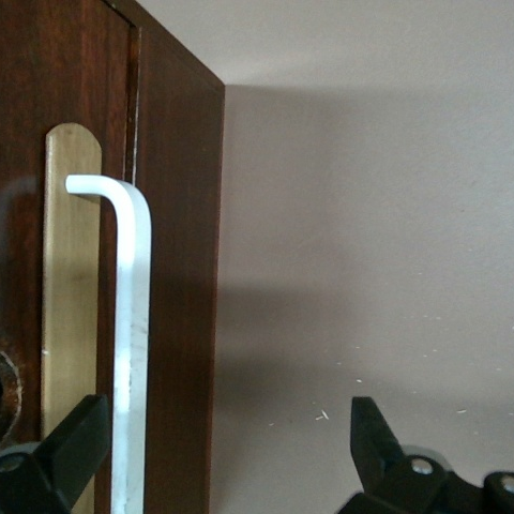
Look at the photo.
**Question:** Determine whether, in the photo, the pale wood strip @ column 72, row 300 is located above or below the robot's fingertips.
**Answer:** The pale wood strip @ column 72, row 300 appears above the robot's fingertips in the photo.

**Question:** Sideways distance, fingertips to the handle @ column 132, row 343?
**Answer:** Approximately 0.035 meters to the left.

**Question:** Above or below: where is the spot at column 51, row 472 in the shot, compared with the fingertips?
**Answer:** In the shot, the spot at column 51, row 472 is below the fingertips.

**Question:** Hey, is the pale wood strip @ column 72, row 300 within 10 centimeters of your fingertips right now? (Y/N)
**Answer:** Y.

